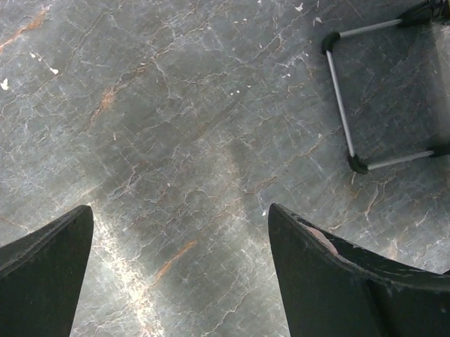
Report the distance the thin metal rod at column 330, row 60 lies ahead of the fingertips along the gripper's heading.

0.241 meters

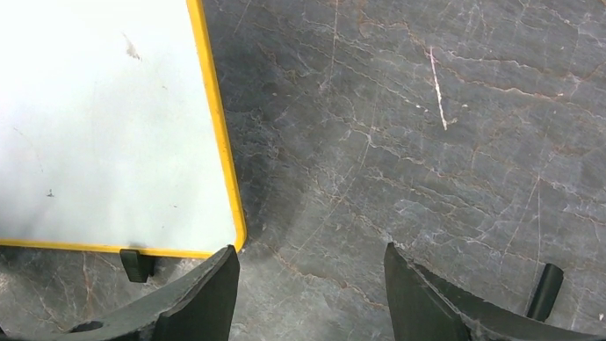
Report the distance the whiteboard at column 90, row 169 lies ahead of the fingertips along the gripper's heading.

0.095 meters

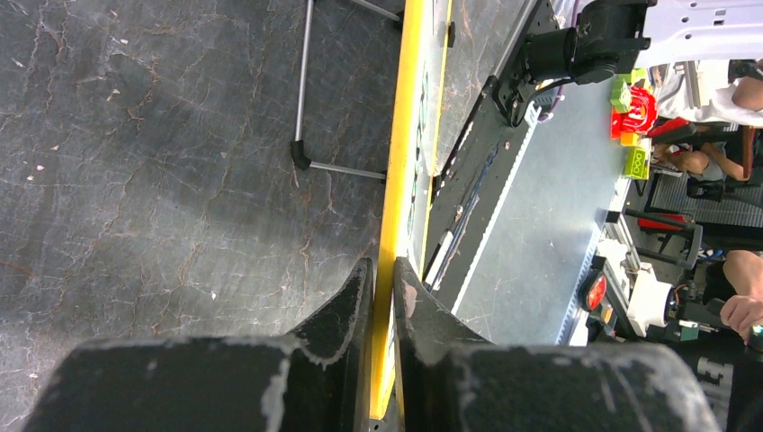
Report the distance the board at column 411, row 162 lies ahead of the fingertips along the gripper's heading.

0.027 meters

